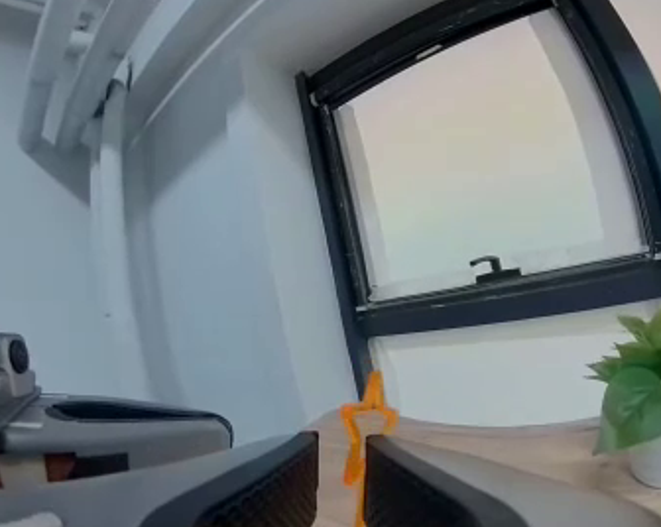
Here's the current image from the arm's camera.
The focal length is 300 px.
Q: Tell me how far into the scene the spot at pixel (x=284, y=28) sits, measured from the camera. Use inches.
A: About 29.6in.
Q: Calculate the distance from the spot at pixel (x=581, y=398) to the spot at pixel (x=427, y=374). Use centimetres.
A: About 42.0cm.
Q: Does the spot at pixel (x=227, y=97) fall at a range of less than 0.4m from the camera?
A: No.
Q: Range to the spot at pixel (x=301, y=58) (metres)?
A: About 0.889m.
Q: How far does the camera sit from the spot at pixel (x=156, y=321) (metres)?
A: About 1.177m.
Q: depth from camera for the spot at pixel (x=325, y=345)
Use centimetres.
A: About 79.1cm.
